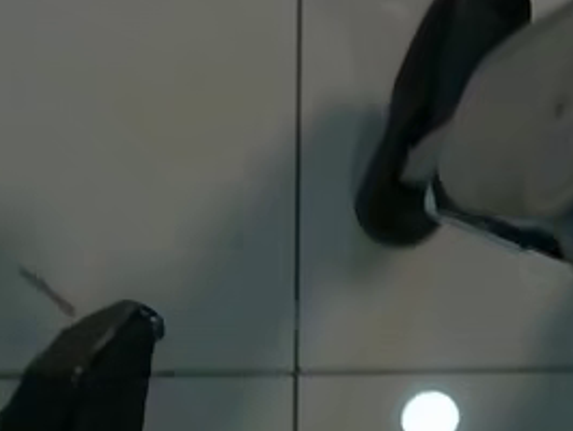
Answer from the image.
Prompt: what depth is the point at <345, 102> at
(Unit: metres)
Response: 0.576m

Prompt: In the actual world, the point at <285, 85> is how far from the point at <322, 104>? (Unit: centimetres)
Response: 2.7cm

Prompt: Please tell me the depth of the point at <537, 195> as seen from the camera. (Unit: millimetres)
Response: 226mm

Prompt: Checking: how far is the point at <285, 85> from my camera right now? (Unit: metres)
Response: 0.571m

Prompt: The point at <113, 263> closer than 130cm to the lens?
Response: Yes

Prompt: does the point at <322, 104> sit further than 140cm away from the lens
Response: No

